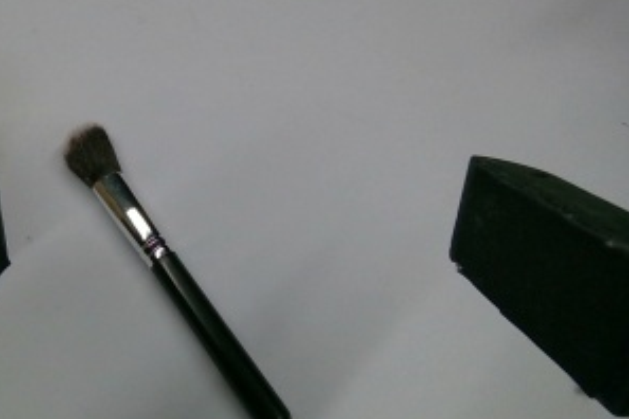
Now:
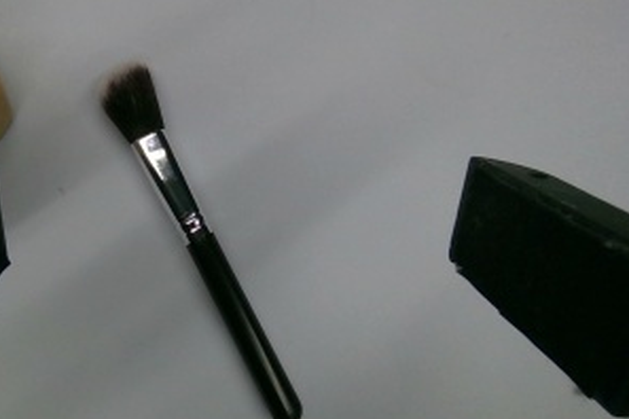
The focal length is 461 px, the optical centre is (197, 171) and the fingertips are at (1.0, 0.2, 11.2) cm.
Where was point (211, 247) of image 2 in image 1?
[174, 266]
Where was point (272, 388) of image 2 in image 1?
[254, 395]
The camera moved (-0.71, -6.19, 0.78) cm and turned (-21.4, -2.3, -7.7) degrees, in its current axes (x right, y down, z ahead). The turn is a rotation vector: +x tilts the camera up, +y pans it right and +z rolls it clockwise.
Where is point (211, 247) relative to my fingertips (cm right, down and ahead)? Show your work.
In image 1: (174, 266)
Lens distortion: small
Corrected for the turn = (174, 266) rotated by (21.4, 2.3, 7.7) degrees = (192, 90)
Shift in y = 90 - 247 = -157 px
Pixels from centre = 90 - 171 = -81 px
Depth = (focal length * move down - pixels from centre * move ahead) / shift = (461 * (-6.19) - (-81) * 0.78) / (-157) = (-2853.59 - (-63.18)) / (-157) = -2790.41 / (-157) = 17.8 cm
Right of the camera = (x - centre x) * depth / focal length = (211 - 197) * 17.8 / 461 = 0.5 cm
Down from the camera = (y - centre y) * depth / focal length = (247 - 171) * 17.8 / 461 = 2.9 cm
From the fingertips = (right, down, depth) - fingertips = (0.5, 2.9, 17.8) - (1.0, 0.2, 11.2) = (-0.5, 2.7, 6.6) cm
Between the fingers? no
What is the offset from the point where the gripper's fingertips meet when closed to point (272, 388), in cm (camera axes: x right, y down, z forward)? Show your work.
In image 1: (254, 395)
Lens distortion: small
Corrected for the turn = (254, 395) rotated by (21.4, 2.3, 7.7) degrees = (250, 214)
Shift in y = 214 - 388 = -174 px
Pixels from centre = 214 - 171 = 43 px
Depth = (focal length * move down - pixels from centre * move ahead) / shift = (461 * (-6.19) - 43 * 0.78) / (-174) = (-2853.59 - 33.54) / (-174) = -2887.13 / (-174) = 16.6 cm
Right of the camera = (x - centre x) * depth / focal length = (272 - 197) * 16.6 / 461 = 2.7 cm
Down from the camera = (y - centre y) * depth / focal length = (388 - 171) * 16.6 / 461 = 7.8 cm
From the fingertips = (right, down, depth) - fingertips = (2.7, 7.8, 16.6) - (1.0, 0.2, 11.2) = (1.7, 7.6, 5.4) cm
Between the fingers? no
